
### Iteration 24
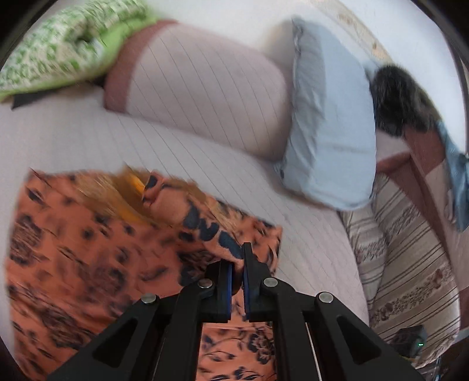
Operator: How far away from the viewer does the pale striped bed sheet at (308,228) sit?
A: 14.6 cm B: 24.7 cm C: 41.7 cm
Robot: C
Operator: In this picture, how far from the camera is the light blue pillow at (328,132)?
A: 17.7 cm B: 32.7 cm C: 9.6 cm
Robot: B
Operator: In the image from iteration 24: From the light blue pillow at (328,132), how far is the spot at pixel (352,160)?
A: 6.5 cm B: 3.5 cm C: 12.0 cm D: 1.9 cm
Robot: C
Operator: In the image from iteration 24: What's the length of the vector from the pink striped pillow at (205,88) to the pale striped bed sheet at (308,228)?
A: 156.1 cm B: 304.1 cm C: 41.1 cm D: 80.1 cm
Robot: C

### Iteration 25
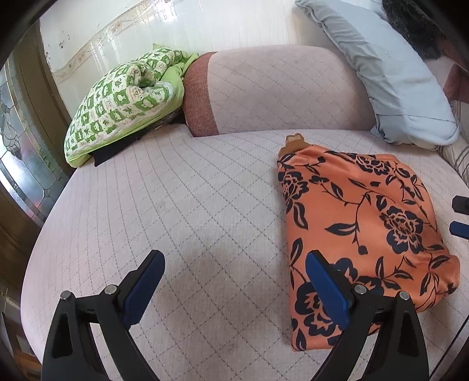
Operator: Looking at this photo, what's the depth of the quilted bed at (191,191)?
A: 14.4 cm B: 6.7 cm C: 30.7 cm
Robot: C
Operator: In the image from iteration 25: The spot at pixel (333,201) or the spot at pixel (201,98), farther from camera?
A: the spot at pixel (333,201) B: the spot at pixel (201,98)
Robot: B
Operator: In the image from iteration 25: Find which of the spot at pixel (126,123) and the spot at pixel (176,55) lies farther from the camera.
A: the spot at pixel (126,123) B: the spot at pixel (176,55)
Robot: B
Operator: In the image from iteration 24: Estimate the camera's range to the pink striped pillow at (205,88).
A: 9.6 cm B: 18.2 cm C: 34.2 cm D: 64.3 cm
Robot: C
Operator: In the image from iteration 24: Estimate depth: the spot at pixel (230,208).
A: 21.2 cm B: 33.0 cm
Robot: B
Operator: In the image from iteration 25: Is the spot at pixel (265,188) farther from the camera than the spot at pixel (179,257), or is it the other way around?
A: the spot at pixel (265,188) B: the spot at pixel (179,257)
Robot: A
